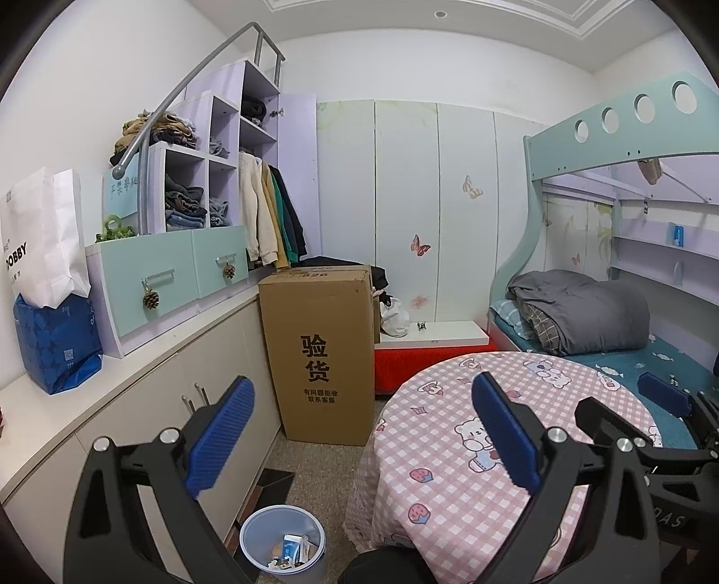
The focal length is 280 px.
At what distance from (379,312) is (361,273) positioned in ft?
1.505

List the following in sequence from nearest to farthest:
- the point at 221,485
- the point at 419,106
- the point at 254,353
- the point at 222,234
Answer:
the point at 221,485 → the point at 222,234 → the point at 254,353 → the point at 419,106

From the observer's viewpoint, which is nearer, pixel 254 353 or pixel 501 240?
pixel 254 353

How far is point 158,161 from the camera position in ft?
1.942

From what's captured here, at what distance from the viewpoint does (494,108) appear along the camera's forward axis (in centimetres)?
137.9

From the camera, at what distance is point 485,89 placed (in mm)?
1342

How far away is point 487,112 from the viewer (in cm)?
139.2

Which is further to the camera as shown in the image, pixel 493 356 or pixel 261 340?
pixel 261 340

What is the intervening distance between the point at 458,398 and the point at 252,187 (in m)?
1.165

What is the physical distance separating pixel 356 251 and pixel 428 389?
1.293m

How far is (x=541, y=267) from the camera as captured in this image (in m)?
1.630

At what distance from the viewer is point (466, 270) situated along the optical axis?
1697 millimetres

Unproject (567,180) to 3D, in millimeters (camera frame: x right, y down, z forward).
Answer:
(1430, -830, 1390)

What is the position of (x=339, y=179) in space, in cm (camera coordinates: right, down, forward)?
(-13.2, -75.0, 160.0)

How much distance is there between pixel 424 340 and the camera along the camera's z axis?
151.3cm

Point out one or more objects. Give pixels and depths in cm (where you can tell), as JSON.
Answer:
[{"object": "tall cardboard box", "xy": [321, 351], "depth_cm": 111.4}, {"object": "pale blue trash bin", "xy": [283, 541]}, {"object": "low white cabinet", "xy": [135, 387], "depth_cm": 43.5}]

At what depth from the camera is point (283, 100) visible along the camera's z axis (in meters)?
1.378

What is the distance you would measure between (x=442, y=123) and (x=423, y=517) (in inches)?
74.46
